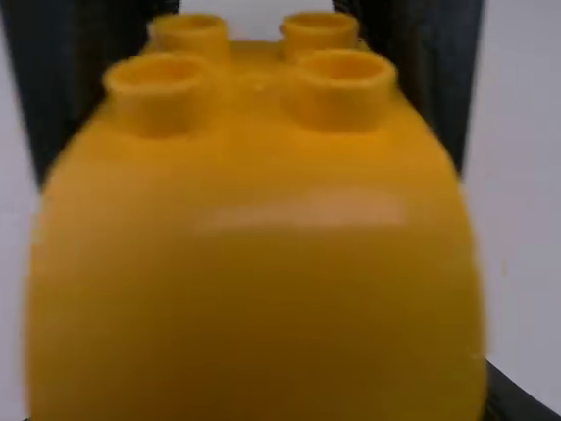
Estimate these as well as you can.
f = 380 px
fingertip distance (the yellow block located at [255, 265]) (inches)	2
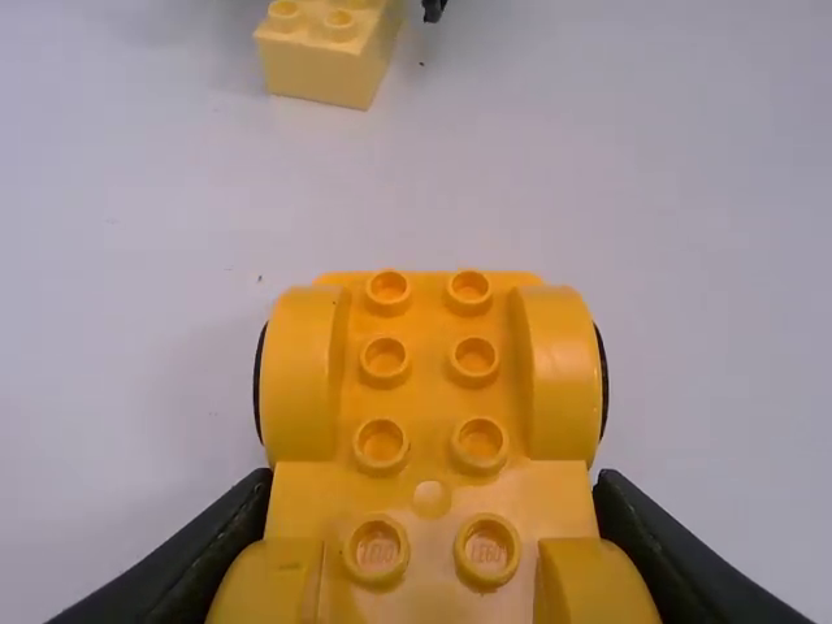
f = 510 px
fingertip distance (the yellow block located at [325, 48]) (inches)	5
